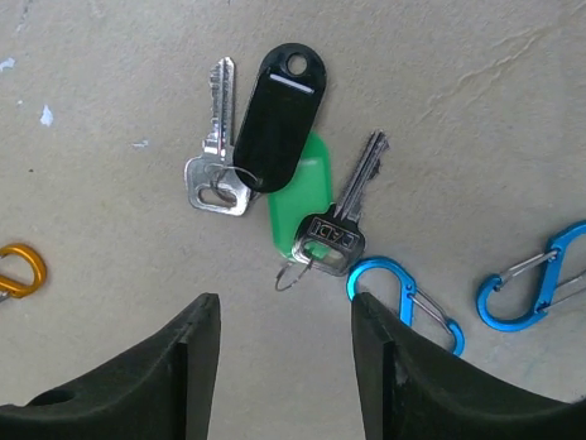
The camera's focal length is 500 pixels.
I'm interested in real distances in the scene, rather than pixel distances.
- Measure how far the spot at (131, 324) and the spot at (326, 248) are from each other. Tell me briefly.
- That's roughly 92 millimetres.
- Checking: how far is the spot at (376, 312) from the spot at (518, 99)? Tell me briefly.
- About 83 millimetres apart.
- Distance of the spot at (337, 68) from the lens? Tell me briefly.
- The camera is 159 millimetres from the spot at (337, 68).
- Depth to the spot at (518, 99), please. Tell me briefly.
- 153 millimetres or so.
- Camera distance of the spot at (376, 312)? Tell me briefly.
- Somewhere near 121 millimetres.
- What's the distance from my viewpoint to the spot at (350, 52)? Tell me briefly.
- Roughly 157 millimetres from the viewpoint.
